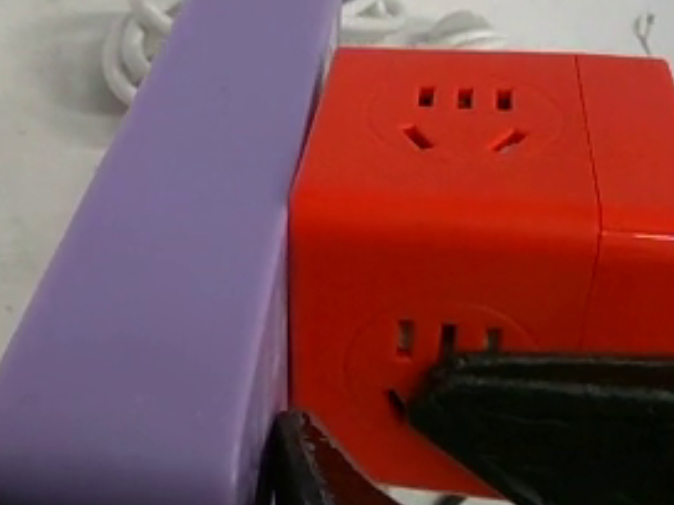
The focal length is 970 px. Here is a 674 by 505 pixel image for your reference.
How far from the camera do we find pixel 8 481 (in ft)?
0.340

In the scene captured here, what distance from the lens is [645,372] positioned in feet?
0.462

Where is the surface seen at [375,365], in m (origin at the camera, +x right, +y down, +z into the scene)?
(0.005, 0.017, 0.150)

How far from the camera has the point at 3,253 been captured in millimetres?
314

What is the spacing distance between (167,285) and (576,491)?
0.229ft

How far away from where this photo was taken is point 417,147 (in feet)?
0.493

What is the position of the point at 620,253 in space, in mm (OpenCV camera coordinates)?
(38, 0, 137)

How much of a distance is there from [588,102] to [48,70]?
236mm

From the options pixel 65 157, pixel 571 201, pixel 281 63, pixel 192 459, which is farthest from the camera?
pixel 65 157

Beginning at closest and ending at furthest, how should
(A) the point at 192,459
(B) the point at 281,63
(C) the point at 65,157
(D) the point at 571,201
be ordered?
1. (A) the point at 192,459
2. (D) the point at 571,201
3. (B) the point at 281,63
4. (C) the point at 65,157

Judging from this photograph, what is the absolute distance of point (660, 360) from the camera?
0.143m

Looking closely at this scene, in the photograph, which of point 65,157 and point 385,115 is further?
point 65,157

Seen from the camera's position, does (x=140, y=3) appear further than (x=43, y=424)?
Yes

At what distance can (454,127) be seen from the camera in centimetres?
15.5

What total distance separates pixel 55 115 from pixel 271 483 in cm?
24.3

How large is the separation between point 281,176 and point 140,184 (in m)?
0.021

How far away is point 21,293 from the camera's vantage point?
31.6 centimetres

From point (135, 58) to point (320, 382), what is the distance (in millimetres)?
239

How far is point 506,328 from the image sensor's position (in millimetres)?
145

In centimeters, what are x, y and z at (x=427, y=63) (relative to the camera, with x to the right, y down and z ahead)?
(1.5, -3.3, 17.1)

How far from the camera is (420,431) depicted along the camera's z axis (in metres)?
0.151

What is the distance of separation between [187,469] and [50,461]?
0.050ft

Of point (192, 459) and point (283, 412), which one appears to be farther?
point (283, 412)
